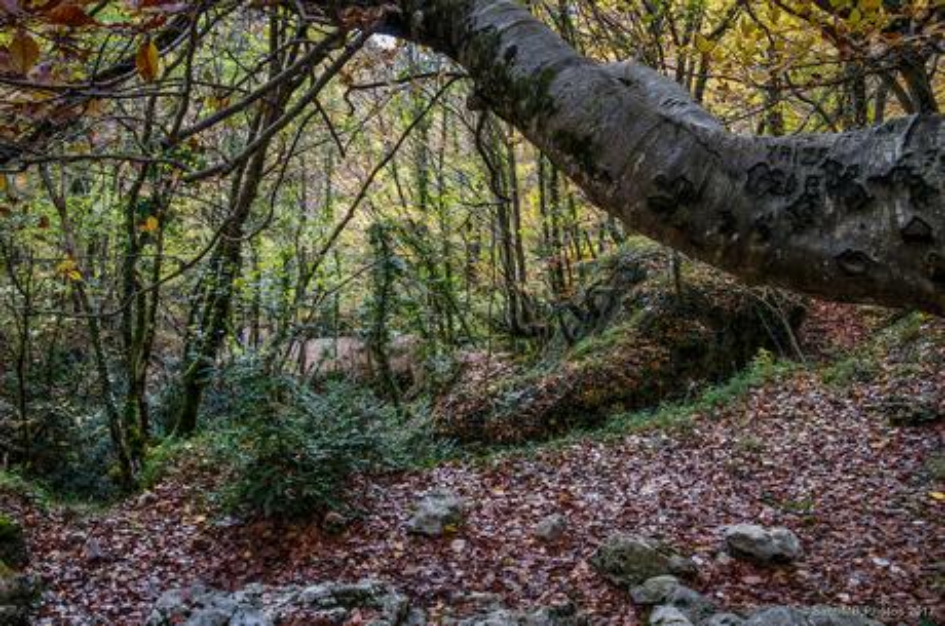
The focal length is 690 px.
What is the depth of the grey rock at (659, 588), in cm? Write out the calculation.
Edges: (630, 595), (682, 585)
Real size ~ 29.5 cm
Size in pixels = sqrt((682 - 630)**2 + (595 - 585)**2) = 53 px
Depth = focal length * real size / size in pixels = 690 * 29.5 / 53 = 384.1 cm
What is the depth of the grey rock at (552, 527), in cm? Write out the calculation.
Edges: (534, 527), (566, 527)
Real size ~ 22.2 cm
Size in pixels = 566 - 534 = 32 px
Depth = focal length * real size / size in pixels = 690 * 22.2 / 32 = 478.7 cm
